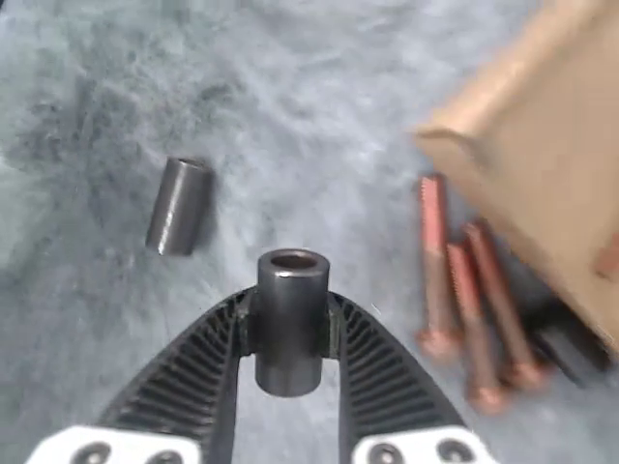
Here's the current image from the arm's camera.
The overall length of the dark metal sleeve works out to 3.9 cm.
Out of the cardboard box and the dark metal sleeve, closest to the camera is the dark metal sleeve.
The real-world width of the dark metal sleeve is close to 1.7 cm.
